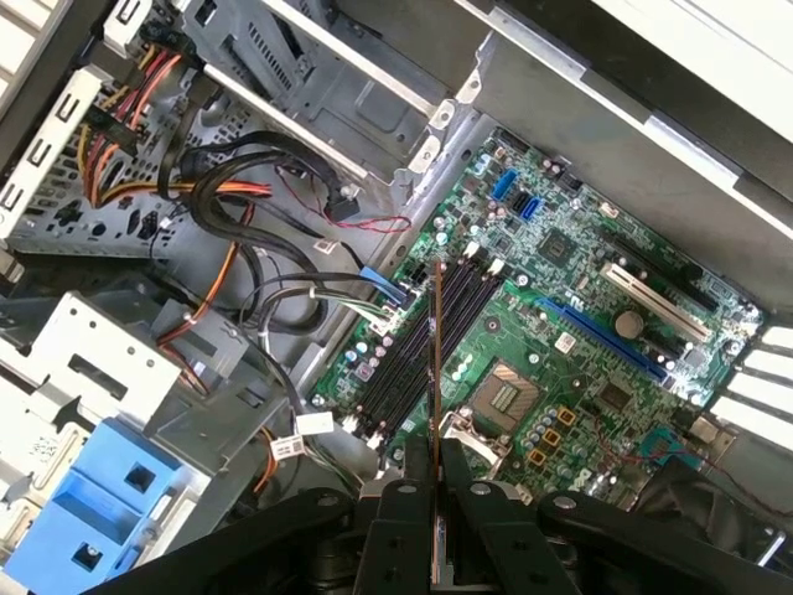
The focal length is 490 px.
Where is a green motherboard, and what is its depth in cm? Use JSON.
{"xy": [604, 335], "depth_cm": 34.4}
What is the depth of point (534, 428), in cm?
35.7
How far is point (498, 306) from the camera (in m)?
0.352
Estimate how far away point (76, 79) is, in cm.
19.6
